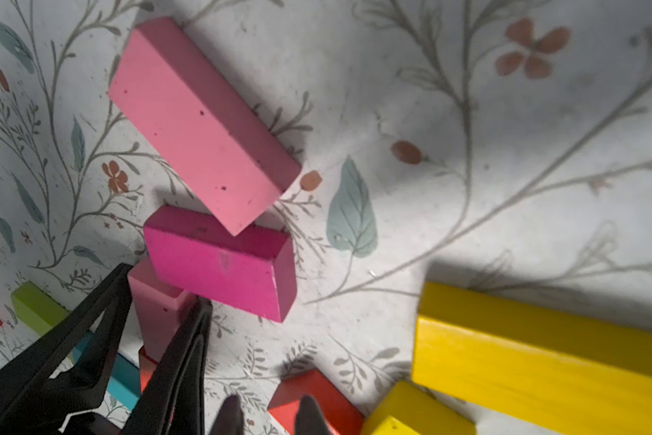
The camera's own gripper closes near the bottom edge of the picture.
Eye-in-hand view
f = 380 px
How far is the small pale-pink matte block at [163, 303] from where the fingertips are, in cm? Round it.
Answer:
9 cm
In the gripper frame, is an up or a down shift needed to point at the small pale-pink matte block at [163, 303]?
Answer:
down
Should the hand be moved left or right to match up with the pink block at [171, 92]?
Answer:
left
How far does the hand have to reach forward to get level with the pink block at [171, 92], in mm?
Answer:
49 mm
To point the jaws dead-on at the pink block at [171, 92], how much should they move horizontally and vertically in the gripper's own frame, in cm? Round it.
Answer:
left 3 cm; up 6 cm
